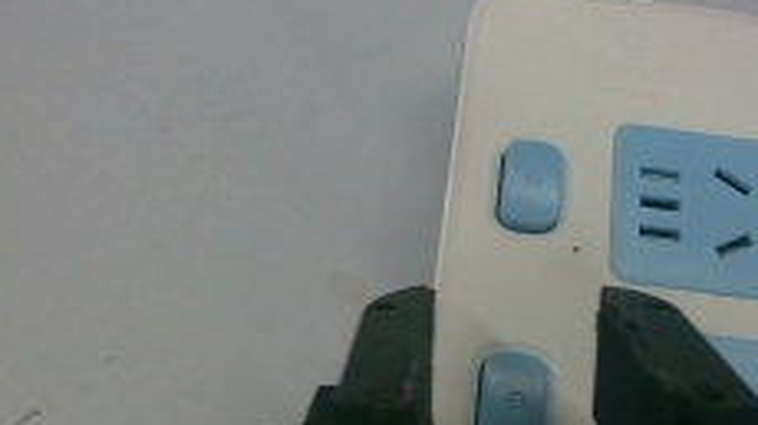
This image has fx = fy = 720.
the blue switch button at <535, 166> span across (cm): 1
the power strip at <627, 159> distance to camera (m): 0.14
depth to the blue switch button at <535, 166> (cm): 14
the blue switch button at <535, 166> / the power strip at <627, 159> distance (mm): 19
